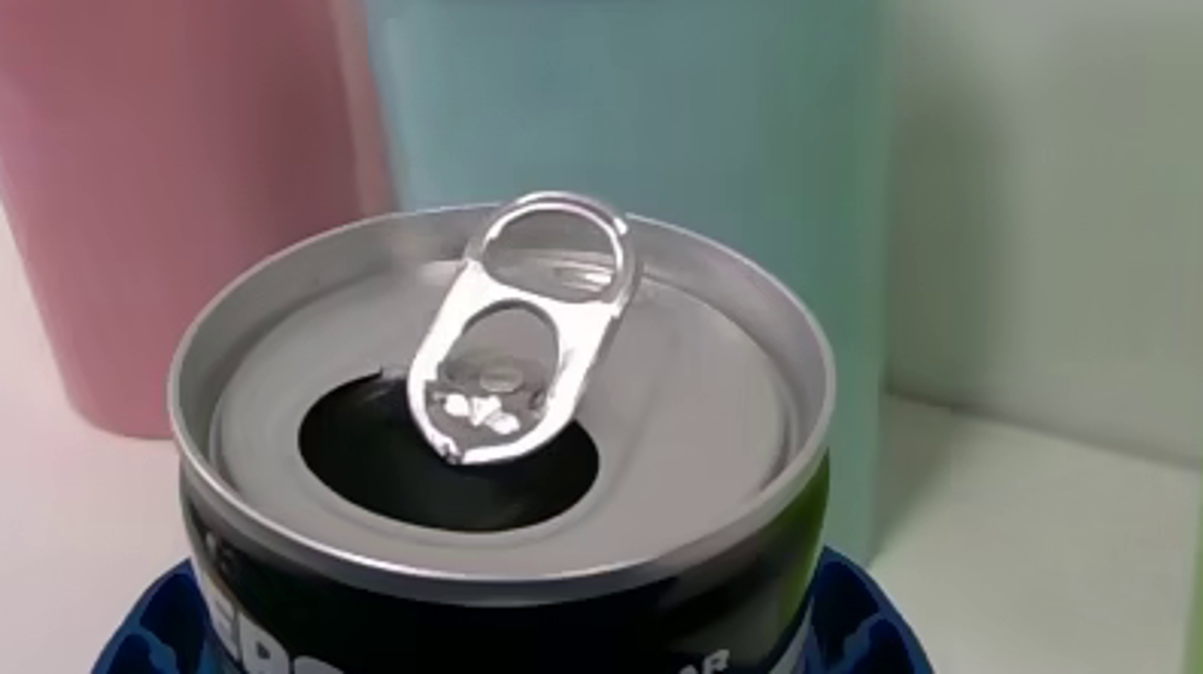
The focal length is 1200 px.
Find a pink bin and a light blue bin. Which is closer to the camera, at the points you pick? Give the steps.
Pink bin: at (147, 86), depth ≈ 44.1 cm
Light blue bin: at (739, 47), depth ≈ 28.8 cm
Comparison: 28.8 < 44.1
Closer: light blue bin
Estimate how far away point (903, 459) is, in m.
0.442
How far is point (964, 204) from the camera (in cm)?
43.3
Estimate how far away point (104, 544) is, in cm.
44.9
